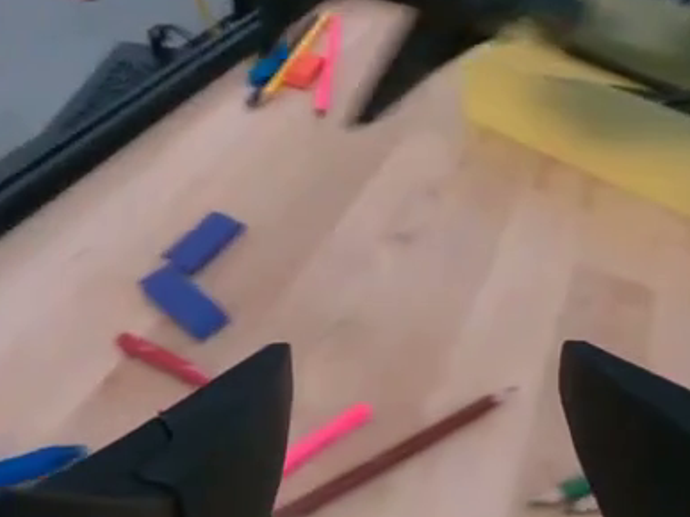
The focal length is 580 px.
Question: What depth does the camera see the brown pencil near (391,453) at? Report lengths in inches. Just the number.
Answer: 9.8

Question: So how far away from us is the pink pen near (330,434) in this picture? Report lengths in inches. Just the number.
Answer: 9.9

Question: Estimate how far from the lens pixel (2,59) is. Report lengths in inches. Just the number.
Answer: 84.8

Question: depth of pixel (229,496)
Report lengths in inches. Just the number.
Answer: 2.9

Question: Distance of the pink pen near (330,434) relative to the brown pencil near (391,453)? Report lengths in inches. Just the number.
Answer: 1.1

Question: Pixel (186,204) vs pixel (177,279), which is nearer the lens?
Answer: pixel (177,279)

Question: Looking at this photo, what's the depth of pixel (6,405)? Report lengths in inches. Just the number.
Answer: 10.3

